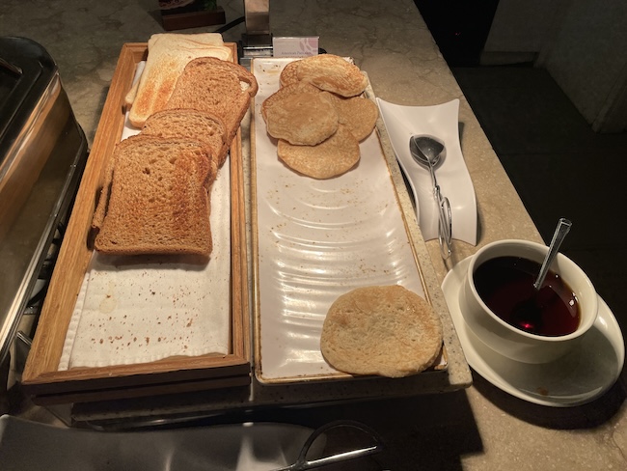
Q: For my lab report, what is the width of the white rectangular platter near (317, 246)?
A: 17.8 cm
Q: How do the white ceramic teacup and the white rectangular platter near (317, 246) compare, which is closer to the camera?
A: the white ceramic teacup
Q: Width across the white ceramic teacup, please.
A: 11.4 cm
